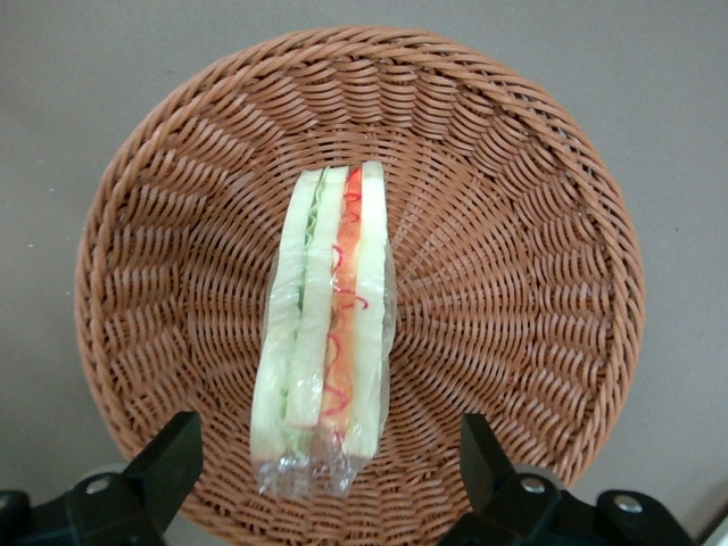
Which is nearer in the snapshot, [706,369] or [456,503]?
[456,503]

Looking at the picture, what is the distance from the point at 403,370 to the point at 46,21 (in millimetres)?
291

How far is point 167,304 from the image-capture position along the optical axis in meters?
0.27

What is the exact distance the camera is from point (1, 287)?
0.922 feet

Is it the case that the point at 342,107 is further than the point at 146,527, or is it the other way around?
the point at 342,107

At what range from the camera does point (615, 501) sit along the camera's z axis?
97 millimetres

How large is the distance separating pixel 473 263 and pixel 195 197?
16.4 centimetres

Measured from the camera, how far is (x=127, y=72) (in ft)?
0.84

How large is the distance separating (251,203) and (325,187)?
0.06 m

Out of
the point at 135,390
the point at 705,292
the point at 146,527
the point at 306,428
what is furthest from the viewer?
the point at 705,292

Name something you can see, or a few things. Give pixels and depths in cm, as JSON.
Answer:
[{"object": "basket", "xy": [512, 262], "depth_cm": 26.1}, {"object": "sandwich", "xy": [327, 330], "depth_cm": 17.7}]

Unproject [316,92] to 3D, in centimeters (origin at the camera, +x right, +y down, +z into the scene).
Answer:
(-2.6, -9.6, 22.7)

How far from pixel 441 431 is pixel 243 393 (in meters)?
0.13

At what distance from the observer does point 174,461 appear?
12.7 centimetres

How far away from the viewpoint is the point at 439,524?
0.841ft

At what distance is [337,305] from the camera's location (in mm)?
184

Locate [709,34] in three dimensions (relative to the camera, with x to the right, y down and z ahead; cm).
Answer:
(19.6, -14.0, 25.3)

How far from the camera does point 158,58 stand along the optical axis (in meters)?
0.26
